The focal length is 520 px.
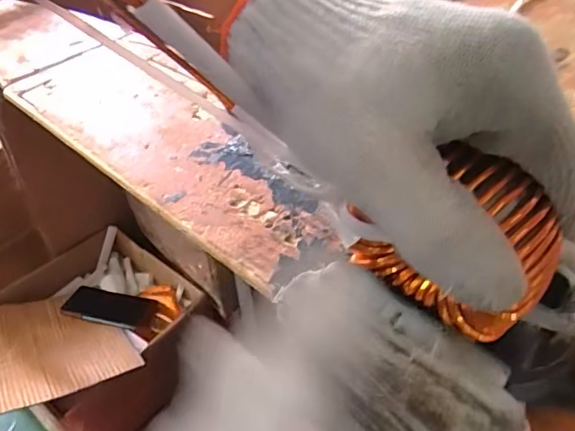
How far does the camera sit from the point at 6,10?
33.82 inches

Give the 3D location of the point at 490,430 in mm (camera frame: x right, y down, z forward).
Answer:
(69, 74, 179)

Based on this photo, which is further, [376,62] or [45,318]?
[45,318]

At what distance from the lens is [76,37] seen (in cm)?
75.2

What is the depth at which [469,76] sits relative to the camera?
16.8 cm

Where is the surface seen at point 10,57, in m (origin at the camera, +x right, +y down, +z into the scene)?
(-0.395, -0.225, 0.720)

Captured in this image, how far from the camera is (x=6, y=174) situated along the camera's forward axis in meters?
0.95

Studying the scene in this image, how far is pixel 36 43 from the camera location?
2.493 feet

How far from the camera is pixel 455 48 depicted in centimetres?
16.6

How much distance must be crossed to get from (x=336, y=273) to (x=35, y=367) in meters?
0.76

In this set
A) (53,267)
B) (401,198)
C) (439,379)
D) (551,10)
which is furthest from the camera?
(53,267)

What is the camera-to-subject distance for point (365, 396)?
202 mm

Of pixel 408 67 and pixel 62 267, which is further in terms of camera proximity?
pixel 62 267

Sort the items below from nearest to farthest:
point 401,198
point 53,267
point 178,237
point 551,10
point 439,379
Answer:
point 401,198 < point 439,379 < point 551,10 < point 178,237 < point 53,267

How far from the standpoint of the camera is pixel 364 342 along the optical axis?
209mm

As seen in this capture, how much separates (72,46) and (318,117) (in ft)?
2.15

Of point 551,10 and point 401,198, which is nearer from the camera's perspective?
point 401,198

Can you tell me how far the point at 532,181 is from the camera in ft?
0.61

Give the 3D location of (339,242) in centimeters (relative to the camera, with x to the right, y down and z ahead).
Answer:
(2.2, 1.1, 21.7)

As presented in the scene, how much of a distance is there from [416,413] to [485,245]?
0.07 m

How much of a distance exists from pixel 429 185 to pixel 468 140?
35 millimetres

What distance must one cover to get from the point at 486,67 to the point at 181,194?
0.35 metres

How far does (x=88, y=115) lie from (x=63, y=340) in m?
0.45
